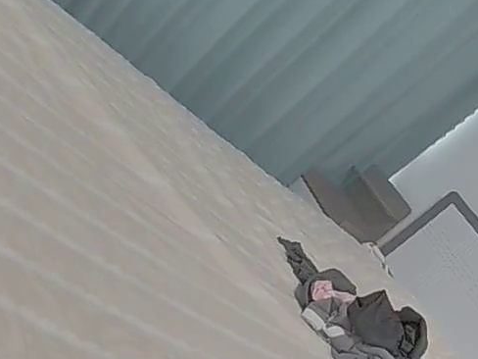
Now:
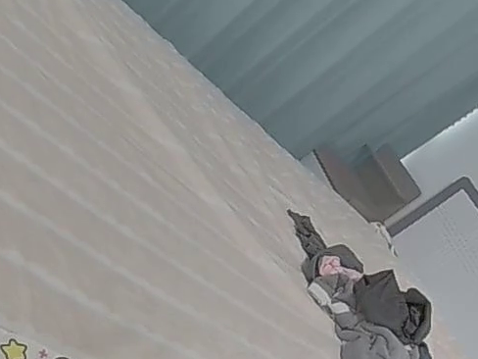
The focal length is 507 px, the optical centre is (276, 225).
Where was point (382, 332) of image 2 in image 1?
[378, 352]
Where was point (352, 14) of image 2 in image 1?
[330, 38]
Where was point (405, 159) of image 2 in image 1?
[393, 178]
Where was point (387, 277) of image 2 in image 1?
[379, 297]
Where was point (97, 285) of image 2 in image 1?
[87, 325]
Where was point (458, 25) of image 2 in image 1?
[437, 42]
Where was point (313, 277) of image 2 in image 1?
[306, 302]
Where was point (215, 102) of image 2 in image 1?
[200, 134]
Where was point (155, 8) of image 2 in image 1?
[136, 44]
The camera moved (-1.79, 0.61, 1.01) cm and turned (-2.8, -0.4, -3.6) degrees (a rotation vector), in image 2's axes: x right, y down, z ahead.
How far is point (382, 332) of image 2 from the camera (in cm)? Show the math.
Match in image 1: (378, 352)
Lens distortion: small
Corrected for the turn = (378, 352) rotated by (2.8, 0.4, 3.6) degrees = (373, 332)
Parallax in x = 373 - 382 = -9 px, too small to triangulate
Depth ≈ 106.7 cm
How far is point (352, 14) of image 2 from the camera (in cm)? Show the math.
Match in image 1: (330, 38)
Lens distortion: too large to triangulate
Depth ≈ 178.3 cm
